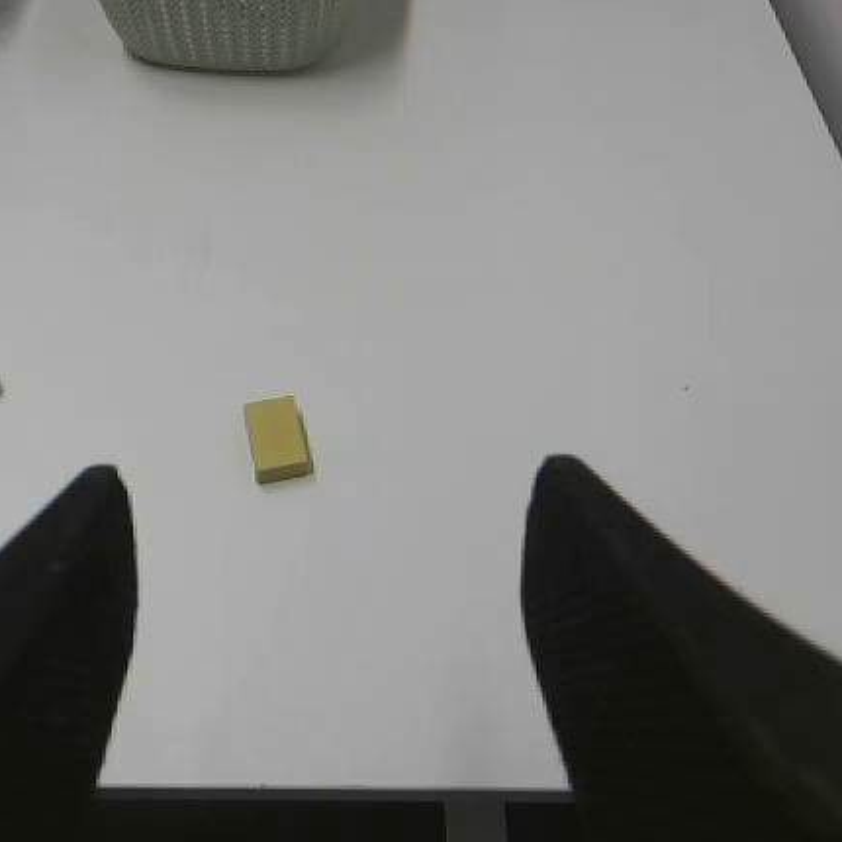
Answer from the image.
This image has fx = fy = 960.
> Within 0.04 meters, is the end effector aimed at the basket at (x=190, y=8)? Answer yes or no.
no
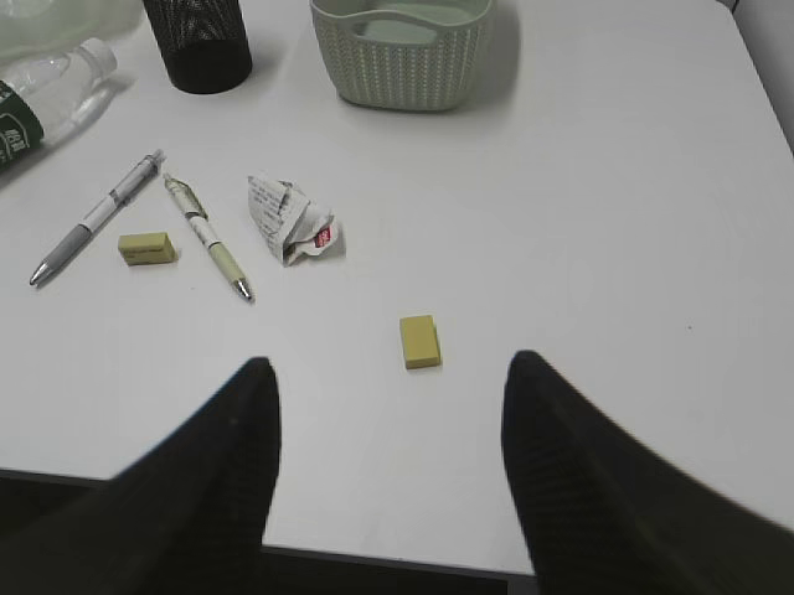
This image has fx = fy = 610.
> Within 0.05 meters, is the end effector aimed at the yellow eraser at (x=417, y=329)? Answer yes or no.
no
